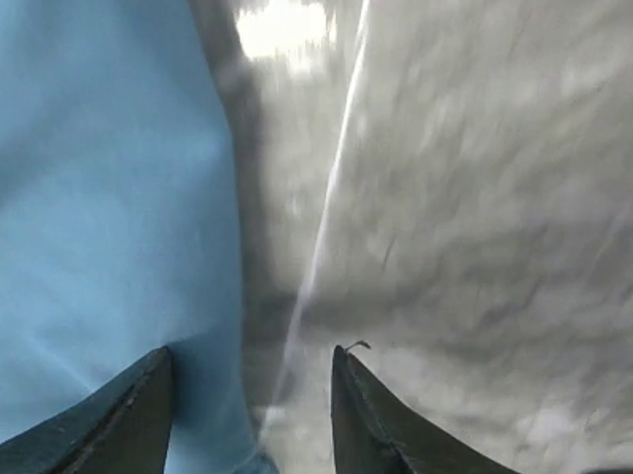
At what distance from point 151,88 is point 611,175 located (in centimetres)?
10.2

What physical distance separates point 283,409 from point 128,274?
0.060 meters

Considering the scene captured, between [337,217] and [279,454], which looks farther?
[279,454]

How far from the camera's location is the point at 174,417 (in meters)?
0.154

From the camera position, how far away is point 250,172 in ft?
0.517

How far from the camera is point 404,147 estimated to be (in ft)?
0.485

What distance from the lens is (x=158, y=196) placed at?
14.4 centimetres

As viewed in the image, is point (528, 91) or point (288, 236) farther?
point (288, 236)

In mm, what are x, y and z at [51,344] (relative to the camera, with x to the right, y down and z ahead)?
(-72, 29, 164)

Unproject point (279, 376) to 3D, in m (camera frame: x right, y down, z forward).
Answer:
(-0.011, 0.039, 0.172)

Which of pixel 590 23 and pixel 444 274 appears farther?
pixel 444 274

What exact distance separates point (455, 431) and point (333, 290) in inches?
1.98

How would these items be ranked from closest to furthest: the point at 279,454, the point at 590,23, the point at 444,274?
the point at 590,23 → the point at 444,274 → the point at 279,454

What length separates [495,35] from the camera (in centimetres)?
13.7

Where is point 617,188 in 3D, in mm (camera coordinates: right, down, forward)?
(65, -10, 140)

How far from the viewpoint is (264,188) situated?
158 mm

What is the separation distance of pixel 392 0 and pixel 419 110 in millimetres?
24

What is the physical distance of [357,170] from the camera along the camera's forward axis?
151mm

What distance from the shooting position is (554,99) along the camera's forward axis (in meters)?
0.138

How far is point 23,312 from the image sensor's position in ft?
0.534

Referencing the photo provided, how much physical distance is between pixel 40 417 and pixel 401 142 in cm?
12.6

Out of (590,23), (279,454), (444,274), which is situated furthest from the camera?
(279,454)

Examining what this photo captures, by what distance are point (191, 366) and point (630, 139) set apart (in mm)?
111
